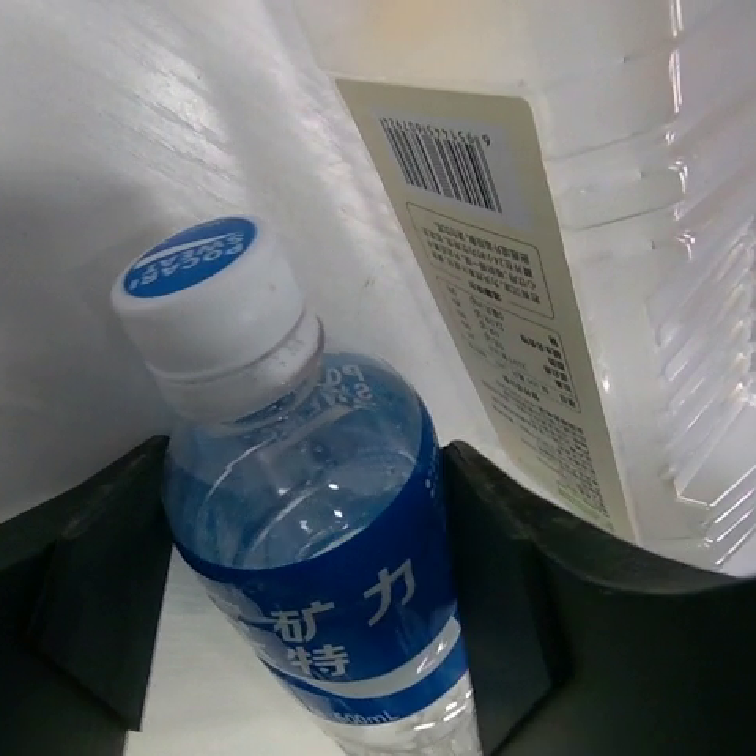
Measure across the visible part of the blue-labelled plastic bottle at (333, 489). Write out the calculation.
True size ≈ 5.5 cm
Endpoints: (174, 530), (440, 463)
Size in the image = √((440 - 174)² + (530 - 463)²) = 274 px
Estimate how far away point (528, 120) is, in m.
0.085
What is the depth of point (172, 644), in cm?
17.8
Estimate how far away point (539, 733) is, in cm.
8.0
